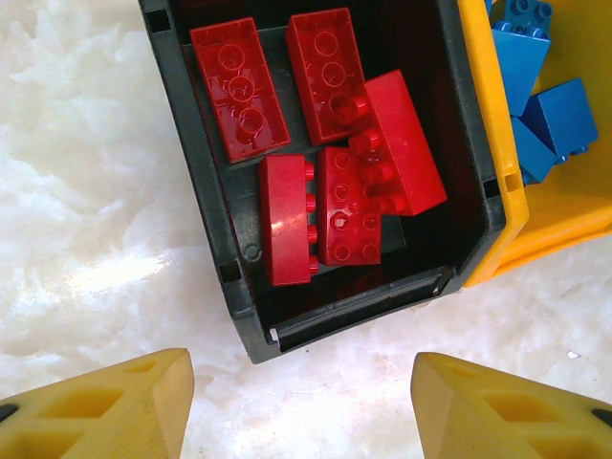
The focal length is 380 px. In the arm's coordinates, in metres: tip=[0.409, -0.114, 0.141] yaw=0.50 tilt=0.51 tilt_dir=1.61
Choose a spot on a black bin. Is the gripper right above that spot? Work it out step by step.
Black bin: at (240, 288)
Spot straight below the gripper: (267, 318)
Error right in the image ≈ -0.012 m
Error up in the image ≈ 0.014 m
Image right, in the arm's axes = (cos(yaw), sin(yaw)) = (cos(0.50), sin(0.50)) = (0.878, 0.479)
Image up, in the arm's axes = (-sin(yaw), cos(yaw)) = (-0.479, 0.878)
Move = error right × image right + error up × image up = -0.012 × (0.878, 0.479) + 0.014 × (-0.479, 0.878) = (-0.017, 0.007) m
New position = tip + move = (0.409, -0.114) + (-0.017, 0.007) = (0.392, -0.107) m
Length of the move = √((-0.017)² + 0.007²) = 0.018 m
Lined up (within 0.02 m)? 0.018 < 0.02, so yes
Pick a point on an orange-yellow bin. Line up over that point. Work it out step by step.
Orange-yellow bin: at (492, 115)
Spot straight below the gripper: (267, 318)
Error right in the image ≈ 0.090 m
Error up in the image ≈ 0.083 m
Image right, in the arm's axes = (cos(yaw), sin(yaw)) = (cos(0.50), sin(0.50)) = (0.878, 0.479)
Image up, in the arm's axes = (-sin(yaw), cos(yaw)) = (-0.479, 0.878)
Move = error right × image right + error up × image up = 0.090 × (0.878, 0.479) + 0.083 × (-0.479, 0.878) = (0.039, 0.116) m
New position = tip + move = (0.409, -0.114) + (0.039, 0.116) = (0.448, 0.002) m
Length of the move = √(0.039² + 0.116²) = 0.122 m
Lined up before moving (within 0.02 m)? 0.122 ≥ 0.02, so no
